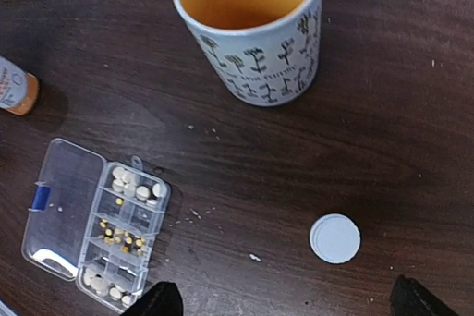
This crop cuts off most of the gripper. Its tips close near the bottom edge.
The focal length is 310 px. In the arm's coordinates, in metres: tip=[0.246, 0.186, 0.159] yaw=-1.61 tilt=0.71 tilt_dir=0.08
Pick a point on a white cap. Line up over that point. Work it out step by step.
White cap: at (334, 237)
Spot straight below the gripper: (304, 255)
Gap right in the picture: about 0.021 m
Gap up in the picture: about 0.017 m
Picture right, in the arm's axes = (cos(yaw), sin(yaw)) = (cos(-1.61), sin(-1.61)) = (-0.039, -0.999)
Picture up, in the arm's axes = (-sin(yaw), cos(yaw)) = (0.999, -0.039)
Move = gap right * picture right + gap up * picture up = 0.021 * (-0.039, -0.999) + 0.017 * (0.999, -0.039) = (0.016, -0.022) m
Target = tip + move = (0.246, 0.186) + (0.016, -0.022) = (0.262, 0.164) m
Length of the move = sqrt(0.016^2 + (-0.022)^2) = 0.027 m
Lined up already (within 0.02 m)? 0.027 >= 0.02, so no
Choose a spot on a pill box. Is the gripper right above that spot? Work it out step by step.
Pill box: at (90, 231)
Spot straight below the gripper: (304, 255)
Gap right in the picture: about -0.196 m
Gap up in the picture: about 0.010 m
Picture right, in the arm's axes = (cos(yaw), sin(yaw)) = (cos(-1.61), sin(-1.61)) = (-0.039, -0.999)
Picture up, in the arm's axes = (-sin(yaw), cos(yaw)) = (0.999, -0.039)
Move = gap right * picture right + gap up * picture up = -0.196 * (-0.039, -0.999) + 0.010 * (0.999, -0.039) = (0.018, 0.195) m
Target = tip + move = (0.246, 0.186) + (0.018, 0.195) = (0.264, 0.381) m
Length of the move = sqrt(0.018^2 + 0.195^2) = 0.196 m
Lined up (within 0.02 m)? 0.196 >= 0.02, so no
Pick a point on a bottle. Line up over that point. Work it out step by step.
Bottle: at (8, 88)
Spot straight below the gripper: (304, 255)
Gap right in the picture: about -0.307 m
Gap up in the picture: about 0.147 m
Picture right, in the arm's axes = (cos(yaw), sin(yaw)) = (cos(-1.61), sin(-1.61)) = (-0.039, -0.999)
Picture up, in the arm's axes = (-sin(yaw), cos(yaw)) = (0.999, -0.039)
Move = gap right * picture right + gap up * picture up = -0.307 * (-0.039, -0.999) + 0.147 * (0.999, -0.039) = (0.159, 0.301) m
Target = tip + move = (0.246, 0.186) + (0.159, 0.301) = (0.405, 0.487) m
Length of the move = sqrt(0.159^2 + 0.301^2) = 0.340 m
Lined up already (within 0.02 m)? 0.340 >= 0.02, so no
